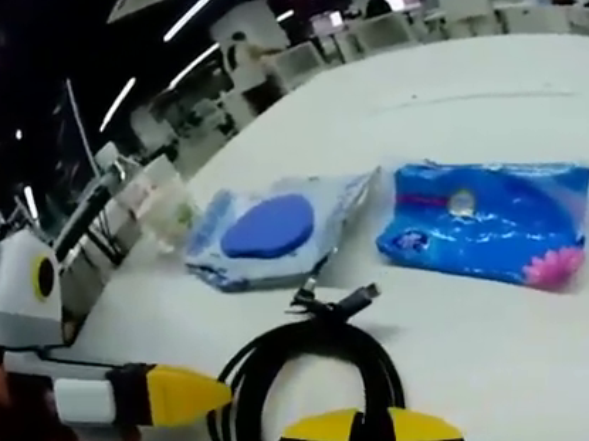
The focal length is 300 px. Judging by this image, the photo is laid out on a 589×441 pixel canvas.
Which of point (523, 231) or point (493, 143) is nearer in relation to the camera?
point (523, 231)

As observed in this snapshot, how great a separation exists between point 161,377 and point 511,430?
160 mm

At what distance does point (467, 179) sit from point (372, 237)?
0.259 ft

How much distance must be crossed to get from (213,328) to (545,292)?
233 millimetres

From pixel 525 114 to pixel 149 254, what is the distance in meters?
0.560

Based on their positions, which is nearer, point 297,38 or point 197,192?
point 197,192

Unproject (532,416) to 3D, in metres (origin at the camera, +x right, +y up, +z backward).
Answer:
(0.094, -0.079, -0.074)

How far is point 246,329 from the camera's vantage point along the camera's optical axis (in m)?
0.206

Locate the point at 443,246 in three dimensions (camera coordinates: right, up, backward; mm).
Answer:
(89, -14, -166)

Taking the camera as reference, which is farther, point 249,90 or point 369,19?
point 249,90

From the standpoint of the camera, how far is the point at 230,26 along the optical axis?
11.644 feet

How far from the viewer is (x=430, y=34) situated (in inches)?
87.28

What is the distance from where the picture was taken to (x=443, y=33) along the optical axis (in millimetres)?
2138

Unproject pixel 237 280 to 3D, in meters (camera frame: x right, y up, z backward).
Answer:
(-0.048, -0.048, -0.244)

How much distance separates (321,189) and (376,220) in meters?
0.075

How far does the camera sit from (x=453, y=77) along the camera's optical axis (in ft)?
1.354

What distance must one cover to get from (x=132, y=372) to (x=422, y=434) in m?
0.132

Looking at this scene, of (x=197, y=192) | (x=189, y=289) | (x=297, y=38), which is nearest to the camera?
(x=189, y=289)

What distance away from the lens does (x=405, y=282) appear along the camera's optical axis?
0.541 ft

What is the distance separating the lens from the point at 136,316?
12.99 inches

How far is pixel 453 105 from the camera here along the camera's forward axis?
1.053 ft

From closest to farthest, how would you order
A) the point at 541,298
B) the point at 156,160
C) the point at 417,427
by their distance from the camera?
the point at 417,427 → the point at 541,298 → the point at 156,160

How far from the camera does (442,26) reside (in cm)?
210.9
